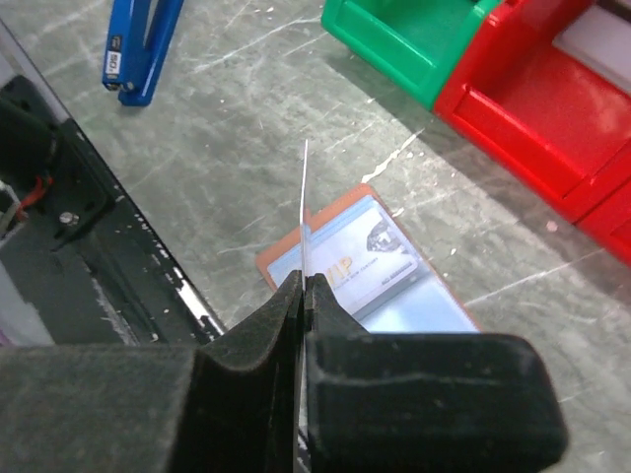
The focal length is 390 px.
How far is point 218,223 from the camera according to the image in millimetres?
318

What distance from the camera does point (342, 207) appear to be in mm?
290

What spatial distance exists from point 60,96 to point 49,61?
51 mm

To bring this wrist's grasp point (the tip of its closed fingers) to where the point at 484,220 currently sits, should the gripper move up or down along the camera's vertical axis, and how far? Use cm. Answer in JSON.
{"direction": "up", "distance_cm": 2.7}

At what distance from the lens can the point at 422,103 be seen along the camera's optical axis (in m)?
0.280

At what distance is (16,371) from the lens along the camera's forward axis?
3.2cm

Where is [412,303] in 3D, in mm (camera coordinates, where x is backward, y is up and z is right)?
(-264, -47, 61)

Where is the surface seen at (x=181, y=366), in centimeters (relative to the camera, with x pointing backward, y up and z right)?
(-3.3, -1.1, -1.2)

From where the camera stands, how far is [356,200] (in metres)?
0.288

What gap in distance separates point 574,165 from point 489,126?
0.055 m

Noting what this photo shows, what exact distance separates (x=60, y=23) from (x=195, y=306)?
36.0 centimetres

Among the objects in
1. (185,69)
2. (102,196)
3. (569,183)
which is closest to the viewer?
(569,183)

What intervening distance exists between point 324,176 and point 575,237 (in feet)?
0.602

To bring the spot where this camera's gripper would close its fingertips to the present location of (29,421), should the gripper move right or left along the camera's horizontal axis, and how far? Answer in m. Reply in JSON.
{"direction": "left", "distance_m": 0.020}

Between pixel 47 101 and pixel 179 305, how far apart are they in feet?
0.884

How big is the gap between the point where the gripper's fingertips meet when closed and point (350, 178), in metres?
0.168

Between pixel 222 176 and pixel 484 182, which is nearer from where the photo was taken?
pixel 484 182

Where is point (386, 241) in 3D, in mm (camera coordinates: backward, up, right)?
(-276, -6, 46)

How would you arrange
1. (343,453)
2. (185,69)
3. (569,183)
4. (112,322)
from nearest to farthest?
(343,453), (569,183), (112,322), (185,69)

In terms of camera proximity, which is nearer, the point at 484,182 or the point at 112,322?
the point at 484,182

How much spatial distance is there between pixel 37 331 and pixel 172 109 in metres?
0.223

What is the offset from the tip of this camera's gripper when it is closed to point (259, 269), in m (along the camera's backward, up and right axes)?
(-0.149, -0.011, -0.045)

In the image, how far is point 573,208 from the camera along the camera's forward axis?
235mm

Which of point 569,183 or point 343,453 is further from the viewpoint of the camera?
point 569,183

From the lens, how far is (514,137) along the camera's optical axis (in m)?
0.245

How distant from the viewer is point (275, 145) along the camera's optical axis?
32.5 centimetres

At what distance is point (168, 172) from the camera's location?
34.0 cm
